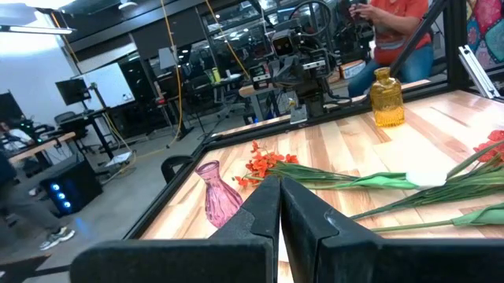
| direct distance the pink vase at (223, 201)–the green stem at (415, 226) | 252 millimetres |
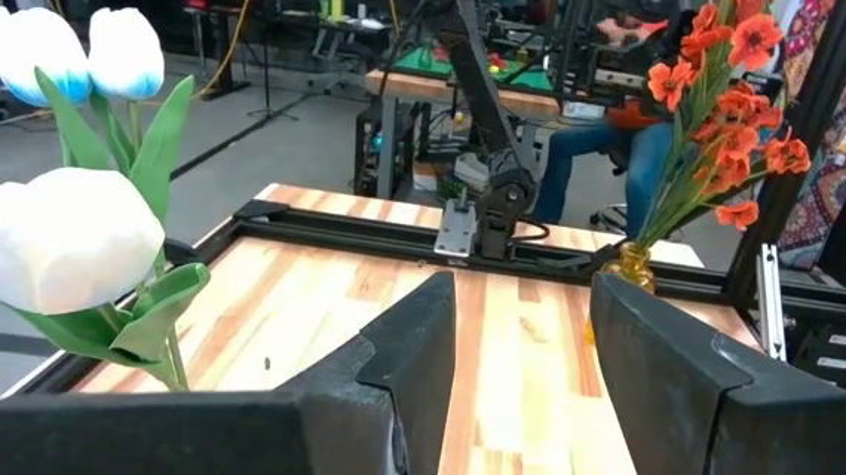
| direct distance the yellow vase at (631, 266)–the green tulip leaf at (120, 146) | 474 millimetres |
